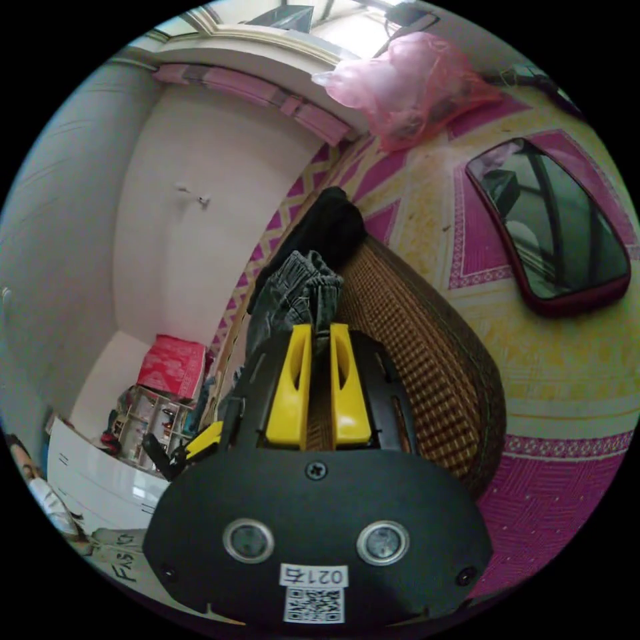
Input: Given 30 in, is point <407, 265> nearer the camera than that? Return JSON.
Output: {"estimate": true}
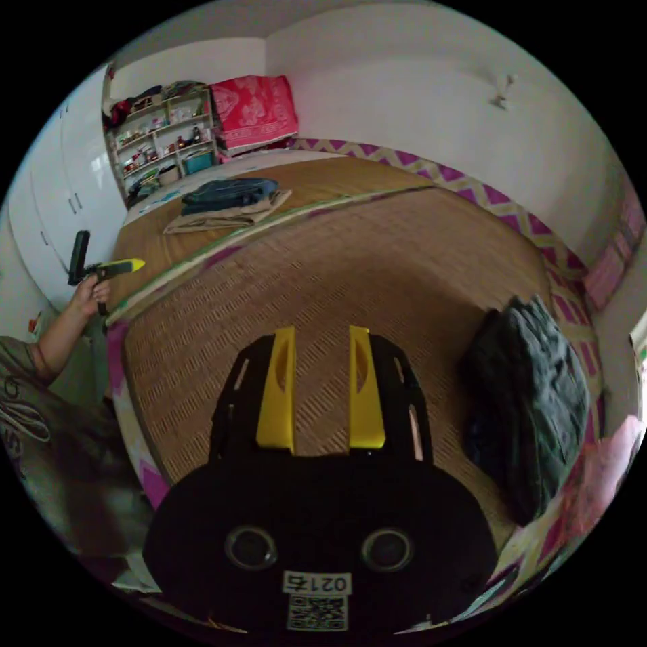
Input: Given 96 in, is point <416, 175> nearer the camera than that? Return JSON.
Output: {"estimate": true}
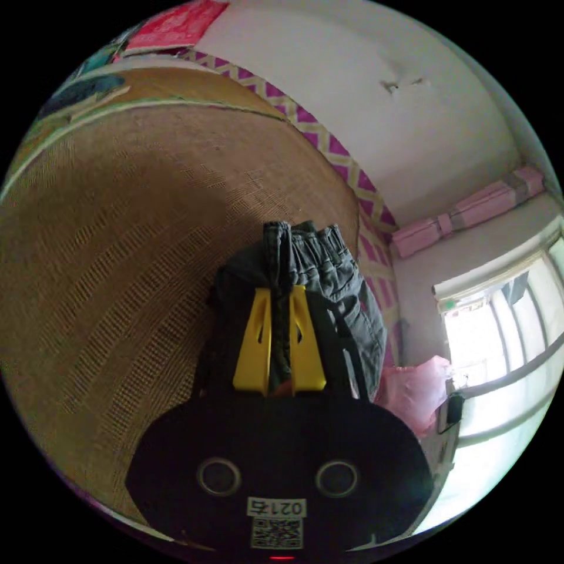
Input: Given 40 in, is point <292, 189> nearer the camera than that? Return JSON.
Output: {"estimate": true}
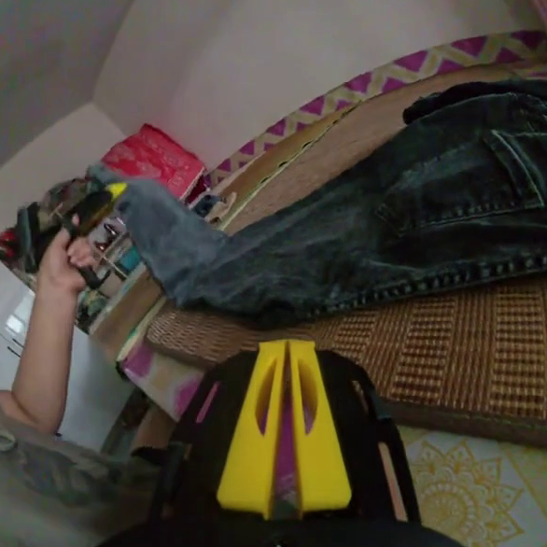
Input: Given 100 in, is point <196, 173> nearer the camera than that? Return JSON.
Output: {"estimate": false}
